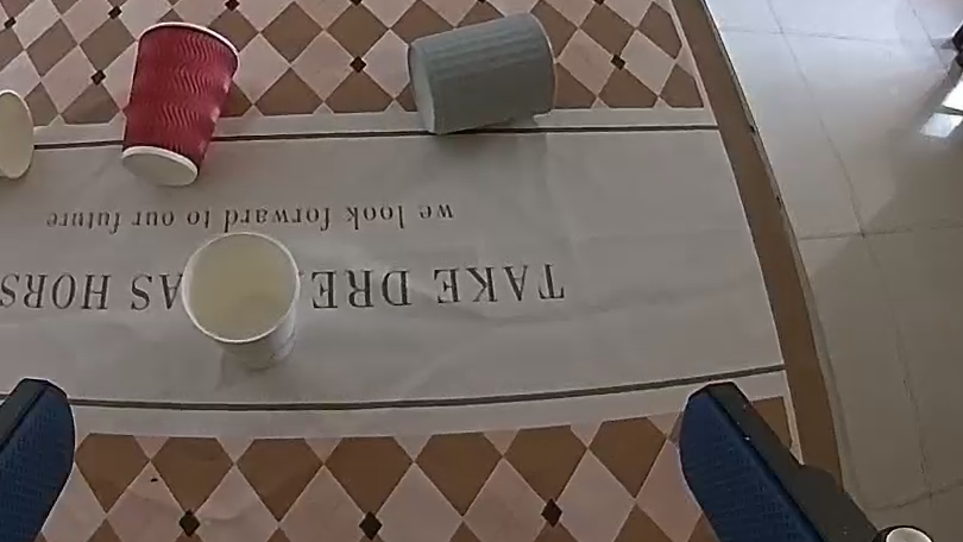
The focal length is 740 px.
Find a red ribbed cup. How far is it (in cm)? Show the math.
Position in the image: (177, 105)
Opposite edges: (155, 182), (194, 25)
Apparent size = sqrt((194 - 155)^2 + (182 - 25)^2) = 162 px
Real size ≈ 12.7 cm
Distance = focal length * real size / apparent size = 740 * 12.7 / 162 = 58.0 cm
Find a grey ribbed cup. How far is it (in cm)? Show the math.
Position in the image: (483, 75)
Opposite edges: (474, 25), (493, 129)
Apparent size = sqrt((493 - 474)^2 + (129 - 25)^2) = 106 px
Real size ≈ 8.3 cm
Distance = focal length * real size / apparent size = 740 * 8.3 / 106 = 57.9 cm
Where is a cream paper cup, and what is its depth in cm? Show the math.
Position in the image: (245, 298)
Opposite edges: (178, 285), (298, 305)
Apparent size = sqrt((298 - 178)^2 + (305 - 285)^2) = 122 px
Real size ≈ 7.7 cm
Distance = focal length * real size / apparent size = 740 * 7.7 / 122 = 46.7 cm
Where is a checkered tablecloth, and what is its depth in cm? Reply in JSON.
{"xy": [334, 512], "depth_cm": 44.8}
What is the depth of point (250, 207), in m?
0.573
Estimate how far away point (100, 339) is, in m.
0.512
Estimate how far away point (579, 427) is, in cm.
47.7
